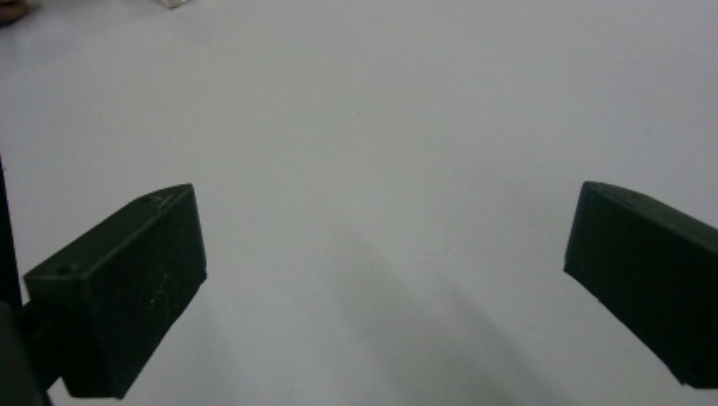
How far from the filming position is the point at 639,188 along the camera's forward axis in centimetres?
14.9

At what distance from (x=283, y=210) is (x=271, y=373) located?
0.073 meters

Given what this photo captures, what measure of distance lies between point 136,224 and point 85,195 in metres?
0.176

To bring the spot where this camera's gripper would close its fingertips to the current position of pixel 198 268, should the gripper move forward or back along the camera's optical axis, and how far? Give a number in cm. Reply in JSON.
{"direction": "back", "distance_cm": 2.6}

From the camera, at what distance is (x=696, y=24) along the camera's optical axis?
0.211 metres

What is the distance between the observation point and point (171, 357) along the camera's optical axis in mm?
142

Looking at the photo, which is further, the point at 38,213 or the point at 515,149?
the point at 38,213

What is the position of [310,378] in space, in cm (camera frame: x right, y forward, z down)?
(-1.6, 12.9, 6.1)

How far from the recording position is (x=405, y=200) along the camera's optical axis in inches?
6.60

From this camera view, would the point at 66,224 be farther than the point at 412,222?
Yes

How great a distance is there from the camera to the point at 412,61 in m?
0.233

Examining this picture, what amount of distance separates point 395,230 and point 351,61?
138 millimetres

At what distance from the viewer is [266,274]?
157 millimetres

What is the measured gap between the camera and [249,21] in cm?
30.8

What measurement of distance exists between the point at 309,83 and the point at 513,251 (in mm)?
162

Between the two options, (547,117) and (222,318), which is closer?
(222,318)

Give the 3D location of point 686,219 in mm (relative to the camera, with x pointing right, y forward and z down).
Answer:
(63, 69, 3)

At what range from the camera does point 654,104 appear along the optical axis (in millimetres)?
177

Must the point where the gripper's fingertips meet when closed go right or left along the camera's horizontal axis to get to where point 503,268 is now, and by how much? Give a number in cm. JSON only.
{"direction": "right", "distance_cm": 4.7}

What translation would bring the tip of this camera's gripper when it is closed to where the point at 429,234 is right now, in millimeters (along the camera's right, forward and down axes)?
(21, 43, 5)

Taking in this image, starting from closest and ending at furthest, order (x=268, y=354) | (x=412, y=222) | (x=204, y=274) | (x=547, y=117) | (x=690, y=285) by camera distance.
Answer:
(x=690, y=285) → (x=204, y=274) → (x=268, y=354) → (x=412, y=222) → (x=547, y=117)

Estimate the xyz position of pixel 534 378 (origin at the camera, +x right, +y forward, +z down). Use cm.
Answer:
(5.7, 11.7, 5.6)

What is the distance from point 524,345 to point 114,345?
118mm

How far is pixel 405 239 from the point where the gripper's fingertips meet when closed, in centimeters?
4.5

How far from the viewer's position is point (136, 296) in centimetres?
6.5

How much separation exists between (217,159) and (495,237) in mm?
151

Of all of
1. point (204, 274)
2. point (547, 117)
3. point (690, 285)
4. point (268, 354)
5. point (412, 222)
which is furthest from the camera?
point (547, 117)
